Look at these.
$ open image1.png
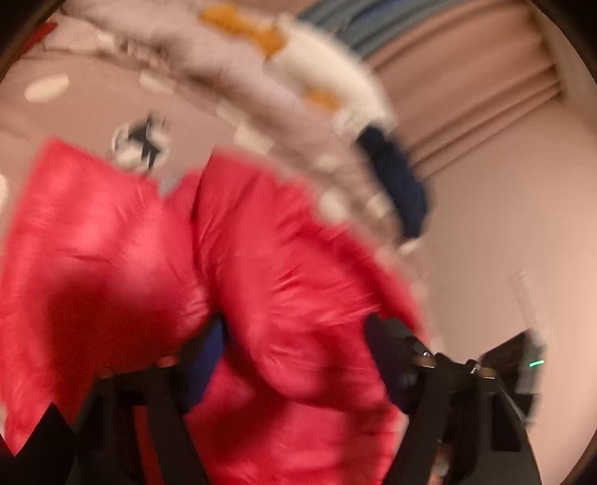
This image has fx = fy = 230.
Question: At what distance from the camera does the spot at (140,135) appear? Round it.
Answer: ~16cm

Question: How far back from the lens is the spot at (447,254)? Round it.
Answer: ~102cm

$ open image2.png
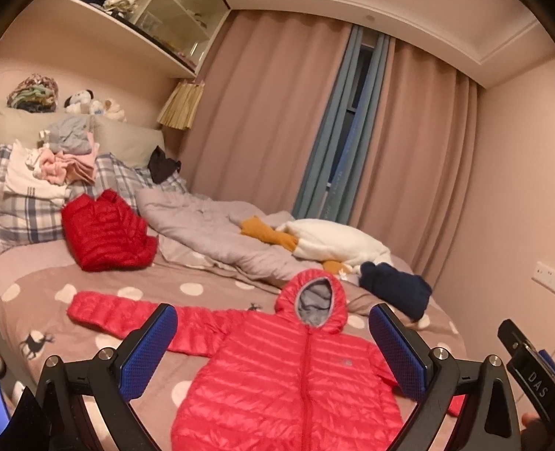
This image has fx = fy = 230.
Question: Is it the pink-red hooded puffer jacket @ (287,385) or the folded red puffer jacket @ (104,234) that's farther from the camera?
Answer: The folded red puffer jacket

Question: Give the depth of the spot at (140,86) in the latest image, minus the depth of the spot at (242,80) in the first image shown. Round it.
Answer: 92cm

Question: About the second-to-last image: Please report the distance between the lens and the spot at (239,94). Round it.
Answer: ~27cm

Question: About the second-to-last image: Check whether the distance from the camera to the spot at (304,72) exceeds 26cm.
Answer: Yes

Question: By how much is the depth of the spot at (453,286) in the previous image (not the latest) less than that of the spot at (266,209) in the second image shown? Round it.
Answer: 66cm

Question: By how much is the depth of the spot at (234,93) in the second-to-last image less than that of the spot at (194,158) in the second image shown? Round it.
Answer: 134cm

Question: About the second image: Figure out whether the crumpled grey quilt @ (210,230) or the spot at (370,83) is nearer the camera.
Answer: The crumpled grey quilt @ (210,230)

